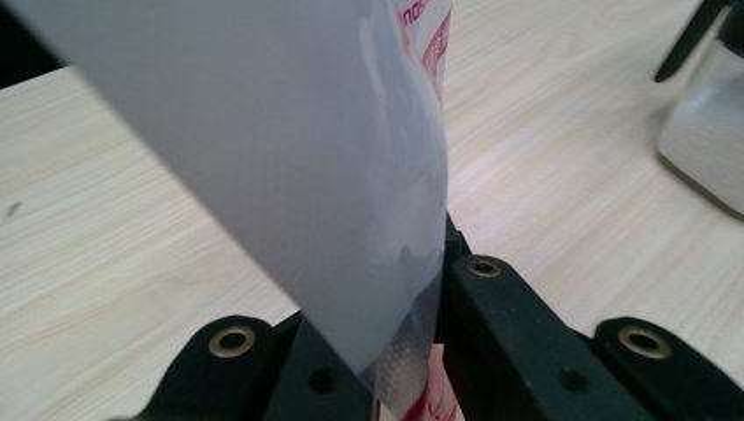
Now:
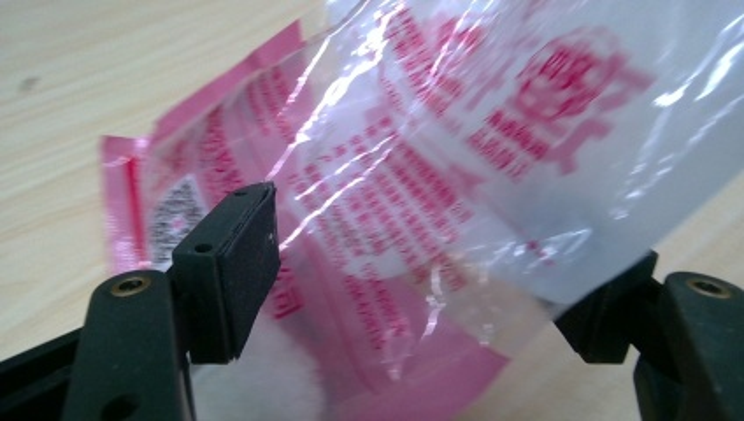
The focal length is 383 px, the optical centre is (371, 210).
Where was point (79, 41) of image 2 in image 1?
[61, 164]
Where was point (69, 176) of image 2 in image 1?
[42, 300]
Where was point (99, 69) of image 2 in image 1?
[76, 191]
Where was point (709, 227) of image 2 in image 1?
[587, 316]
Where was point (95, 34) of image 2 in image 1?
[75, 157]
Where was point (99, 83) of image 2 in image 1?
[75, 205]
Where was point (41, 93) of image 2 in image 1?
[23, 218]
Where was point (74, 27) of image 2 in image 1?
[57, 151]
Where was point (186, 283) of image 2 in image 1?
on the gripper
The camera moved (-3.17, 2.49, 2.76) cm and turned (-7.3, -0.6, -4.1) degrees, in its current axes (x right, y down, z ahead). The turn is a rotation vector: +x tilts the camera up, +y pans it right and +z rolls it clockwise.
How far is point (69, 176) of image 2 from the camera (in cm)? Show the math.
In image 1: (42, 300)
Lens distortion: small
With the camera's turn undone = (42, 300) rotated by (7.3, 0.6, 4.1) degrees = (51, 226)
Parallax in y = 226 - 176 = 50 px
Pixels from centre = 226 - 210 = 16 px
Depth = (focal length · move down - pixels from centre · move ahead) / parallax = (383 · 2.49 - 16 · 2.76) / 50 = (953.67 - 44.16) / 50 = 909.51 / 50 = 18.2 cm
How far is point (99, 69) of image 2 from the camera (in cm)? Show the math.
In image 1: (76, 191)
Lens distortion: small
With the camera's turn undone = (76, 191) rotated by (7.3, 0.6, 4.1) degrees = (81, 121)
Parallax in y = 121 - 69 = 52 px
Pixels from centre = 121 - 210 = -89 px
Depth = (focal length · move down - pixels from centre · move ahead) / parallax = (383 · 2.49 - (-89) · 2.76) / 52 = (953.67 - (-245.64)) / 52 = 1199.31 / 52 = 23.1 cm
